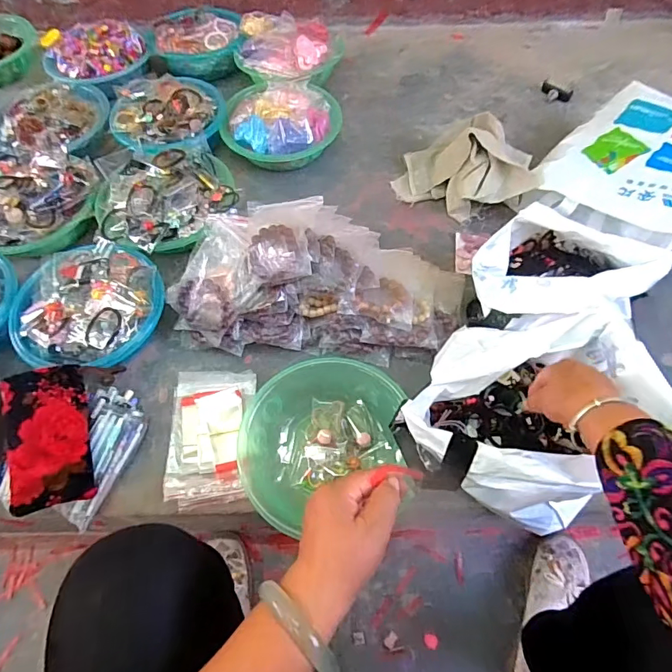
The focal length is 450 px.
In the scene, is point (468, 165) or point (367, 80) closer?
point (468, 165)

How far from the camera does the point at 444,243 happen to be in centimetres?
83.8

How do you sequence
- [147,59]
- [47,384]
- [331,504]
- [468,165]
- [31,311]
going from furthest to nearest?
[147,59] → [468,165] → [31,311] → [47,384] → [331,504]

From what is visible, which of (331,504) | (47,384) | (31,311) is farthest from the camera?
(31,311)

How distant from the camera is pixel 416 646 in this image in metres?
0.699

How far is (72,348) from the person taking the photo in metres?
0.654

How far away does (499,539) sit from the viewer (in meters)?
0.761

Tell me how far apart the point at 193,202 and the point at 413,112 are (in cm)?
56.0

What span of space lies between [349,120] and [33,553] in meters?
1.044

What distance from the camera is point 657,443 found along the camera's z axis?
35.3 cm

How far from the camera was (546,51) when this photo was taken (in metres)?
1.159

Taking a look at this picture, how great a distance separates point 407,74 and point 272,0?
1.254ft

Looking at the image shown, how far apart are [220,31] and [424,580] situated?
1.219m

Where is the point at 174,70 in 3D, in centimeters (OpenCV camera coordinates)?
(-36.9, -60.6, 103.8)

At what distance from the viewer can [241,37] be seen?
3.340ft

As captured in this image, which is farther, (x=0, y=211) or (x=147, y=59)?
(x=147, y=59)

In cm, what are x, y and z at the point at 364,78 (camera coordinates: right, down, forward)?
(6.9, -62.5, 110.4)

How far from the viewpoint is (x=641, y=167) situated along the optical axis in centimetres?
75.6

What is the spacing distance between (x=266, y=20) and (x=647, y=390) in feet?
3.476

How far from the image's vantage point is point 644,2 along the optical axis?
1187mm

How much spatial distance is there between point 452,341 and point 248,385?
320mm

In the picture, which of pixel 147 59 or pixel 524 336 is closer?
pixel 524 336

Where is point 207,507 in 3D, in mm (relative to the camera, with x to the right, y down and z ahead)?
(-177, 236, 625)
